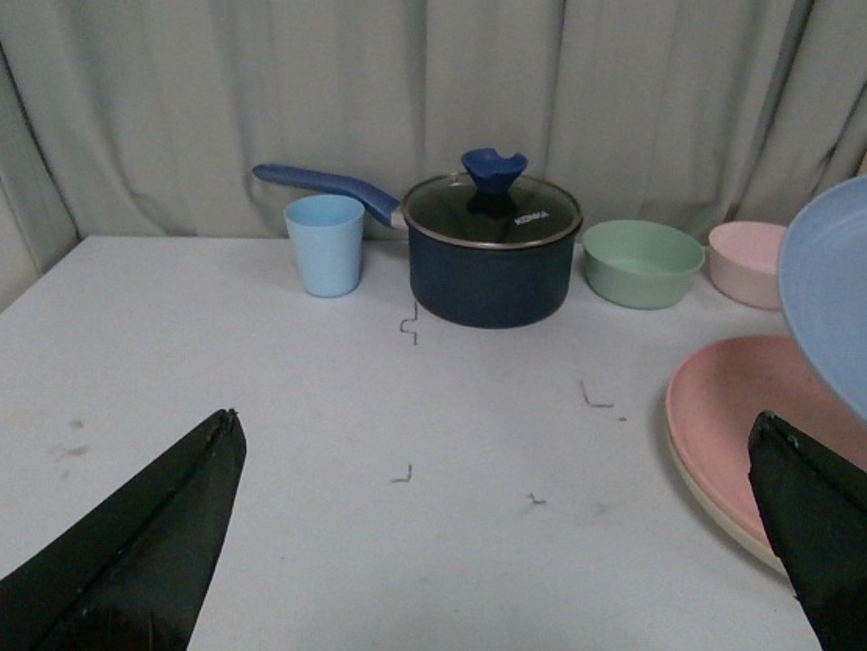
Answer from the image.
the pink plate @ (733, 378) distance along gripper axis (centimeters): 29.8
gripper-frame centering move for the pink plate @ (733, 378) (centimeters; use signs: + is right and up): 22.7, -23.0
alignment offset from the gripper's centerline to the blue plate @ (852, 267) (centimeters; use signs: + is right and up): 26.3, -11.7
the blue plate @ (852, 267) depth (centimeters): 39.3
